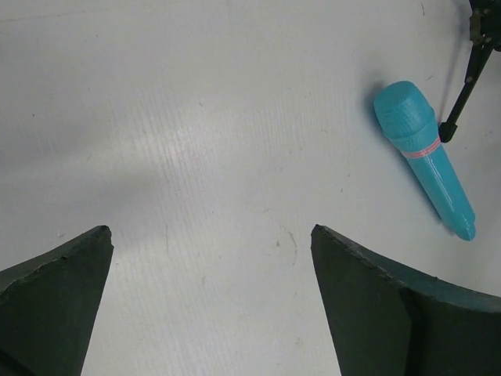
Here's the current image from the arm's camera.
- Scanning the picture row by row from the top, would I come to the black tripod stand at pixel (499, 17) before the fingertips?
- Yes.
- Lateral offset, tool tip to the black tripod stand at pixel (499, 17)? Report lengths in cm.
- Right: 27.8 centimetres.
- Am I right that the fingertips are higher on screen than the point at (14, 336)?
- Yes.
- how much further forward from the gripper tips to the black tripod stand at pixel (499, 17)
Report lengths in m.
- 0.263 metres.
